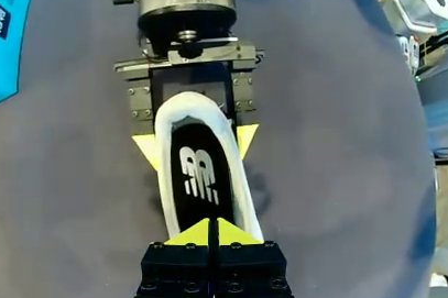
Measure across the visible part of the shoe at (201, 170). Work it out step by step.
Real span: about 6.5 cm
Opposite edges: (158, 180), (241, 162)
Apparent span = sqrt((241 - 158)^2 + (180 - 162)^2) = 85 px
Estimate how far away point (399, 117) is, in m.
0.28
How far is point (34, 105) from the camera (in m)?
0.26
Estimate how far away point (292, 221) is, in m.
0.25
